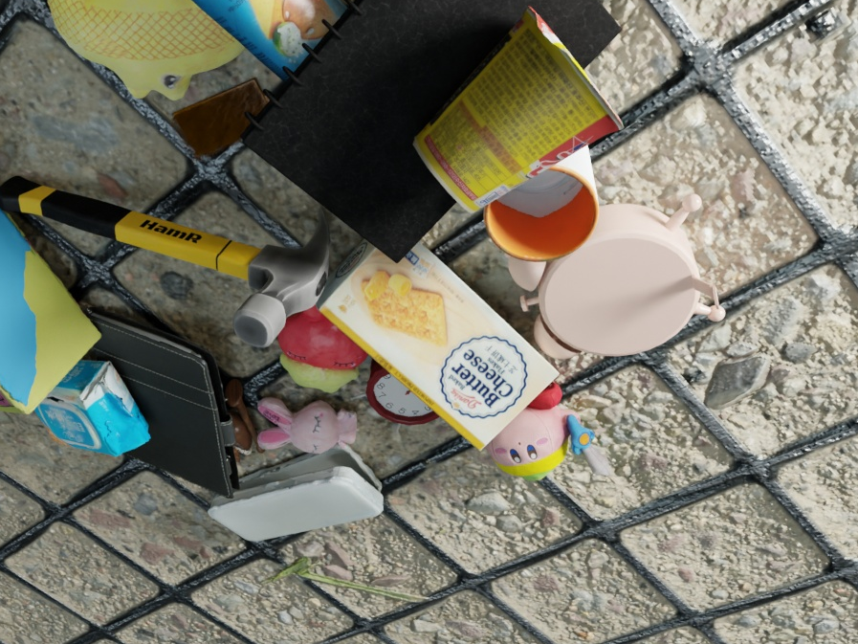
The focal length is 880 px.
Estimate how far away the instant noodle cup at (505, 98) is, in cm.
59.0
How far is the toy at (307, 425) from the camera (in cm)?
93.8
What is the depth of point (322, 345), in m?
0.833
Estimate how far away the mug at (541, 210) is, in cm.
68.0
